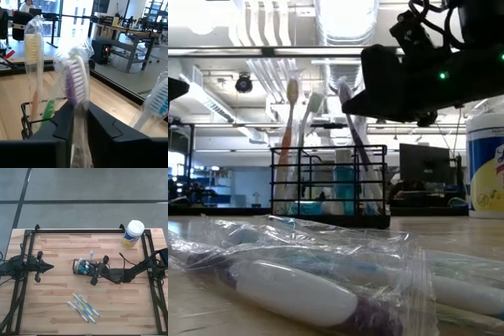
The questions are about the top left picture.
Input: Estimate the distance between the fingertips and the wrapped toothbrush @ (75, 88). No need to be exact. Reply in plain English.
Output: The wrapped toothbrush @ (75, 88) lies roughly 0.02 meters from the fingertips.
